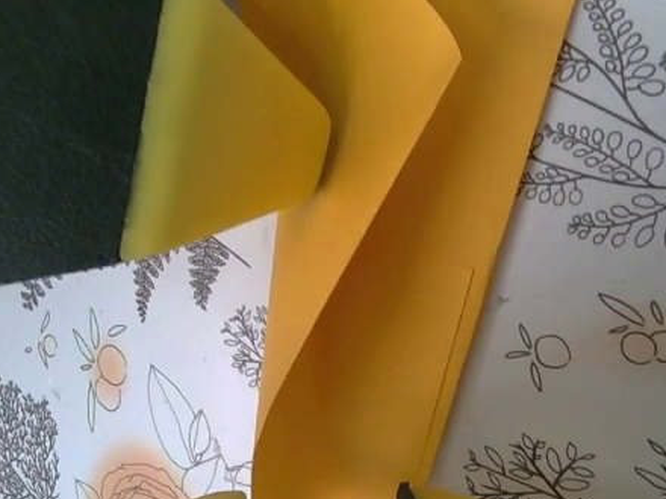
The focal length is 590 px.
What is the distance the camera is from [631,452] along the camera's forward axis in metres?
0.092

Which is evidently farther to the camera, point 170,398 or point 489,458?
point 170,398

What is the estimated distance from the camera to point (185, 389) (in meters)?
0.136

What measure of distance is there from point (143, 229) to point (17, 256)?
0.015m

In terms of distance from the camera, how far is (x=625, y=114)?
92 mm

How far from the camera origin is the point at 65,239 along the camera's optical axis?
0.070 meters

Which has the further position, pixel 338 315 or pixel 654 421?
pixel 338 315

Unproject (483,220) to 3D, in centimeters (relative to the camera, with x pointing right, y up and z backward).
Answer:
(2.5, 0.5, -10.1)

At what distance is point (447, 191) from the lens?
10.3 centimetres

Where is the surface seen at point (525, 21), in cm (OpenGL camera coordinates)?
(3.1, 3.6, -9.7)

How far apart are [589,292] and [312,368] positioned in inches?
1.99

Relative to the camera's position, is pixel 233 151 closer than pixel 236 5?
Yes

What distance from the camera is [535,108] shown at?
0.321ft

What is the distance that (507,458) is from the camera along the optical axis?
3.99 inches

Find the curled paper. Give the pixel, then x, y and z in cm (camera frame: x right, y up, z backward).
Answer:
(359,351), at (0.5, -1.9, -11.0)

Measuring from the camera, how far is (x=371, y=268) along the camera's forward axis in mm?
108

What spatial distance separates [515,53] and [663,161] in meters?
0.028

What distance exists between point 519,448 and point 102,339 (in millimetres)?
104
